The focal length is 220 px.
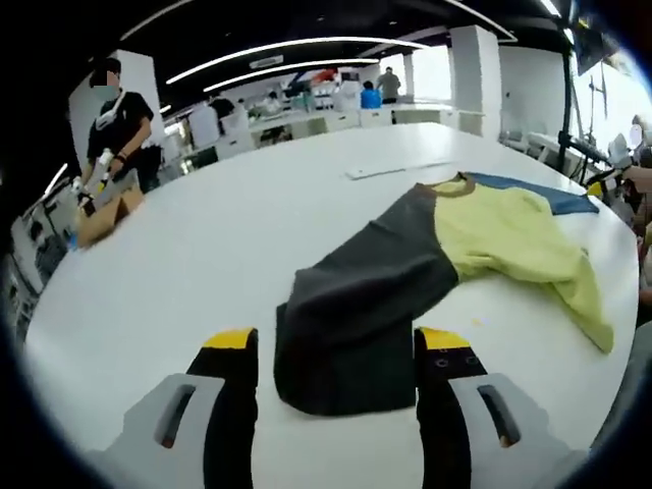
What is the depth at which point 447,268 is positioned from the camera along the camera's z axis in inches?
7.77

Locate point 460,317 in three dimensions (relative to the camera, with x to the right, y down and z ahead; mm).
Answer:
(111, 66, 158)

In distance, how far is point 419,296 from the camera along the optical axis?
0.178 metres

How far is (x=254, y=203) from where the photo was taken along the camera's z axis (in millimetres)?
403

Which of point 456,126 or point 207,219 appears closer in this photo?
point 207,219

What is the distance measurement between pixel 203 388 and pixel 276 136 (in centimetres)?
501.5

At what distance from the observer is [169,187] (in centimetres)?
74.1

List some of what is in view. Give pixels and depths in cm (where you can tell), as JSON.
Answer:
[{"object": "person", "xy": [116, 118]}, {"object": "thin pale strip", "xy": [396, 167], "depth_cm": 46.2}, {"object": "grey sleeve", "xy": [357, 306], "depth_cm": 16.8}, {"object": "garment", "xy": [479, 229], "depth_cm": 24.3}]

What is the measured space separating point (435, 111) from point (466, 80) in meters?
1.560

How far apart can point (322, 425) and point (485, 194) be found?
407 mm

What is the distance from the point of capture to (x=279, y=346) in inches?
5.32

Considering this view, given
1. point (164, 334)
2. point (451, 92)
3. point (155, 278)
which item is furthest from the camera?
point (451, 92)

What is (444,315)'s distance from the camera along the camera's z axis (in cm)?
16.4

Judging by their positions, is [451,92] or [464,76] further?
[451,92]

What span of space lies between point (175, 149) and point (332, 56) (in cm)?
514.6

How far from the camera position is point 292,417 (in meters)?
0.113

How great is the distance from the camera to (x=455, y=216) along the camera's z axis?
0.272 metres

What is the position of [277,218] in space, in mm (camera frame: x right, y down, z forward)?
(-91, -37, 336)
